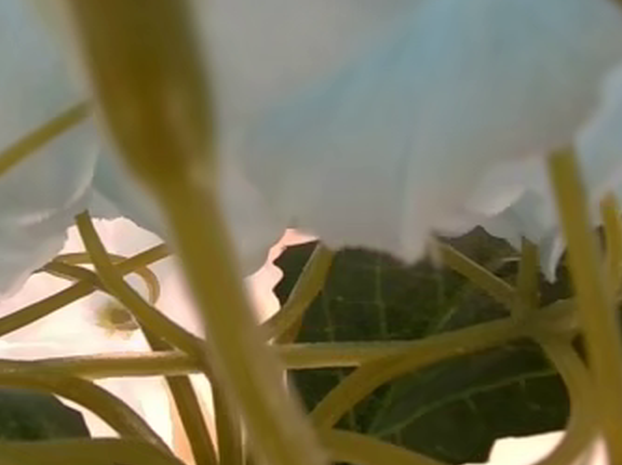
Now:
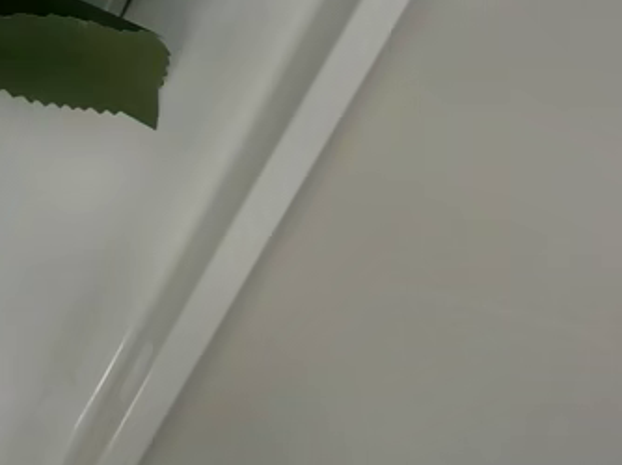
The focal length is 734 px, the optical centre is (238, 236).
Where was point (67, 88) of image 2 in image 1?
out of view
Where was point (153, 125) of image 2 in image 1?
out of view
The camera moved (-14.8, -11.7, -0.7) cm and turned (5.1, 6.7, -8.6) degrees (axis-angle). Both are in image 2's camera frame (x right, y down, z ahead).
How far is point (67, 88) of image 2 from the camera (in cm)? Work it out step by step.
In image 1: out of view, so can't triangulate
Estimated depth ~ 22.8 cm
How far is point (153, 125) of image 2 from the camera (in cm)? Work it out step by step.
In image 1: out of view, so can't triangulate
Estimated depth ~ 23.8 cm
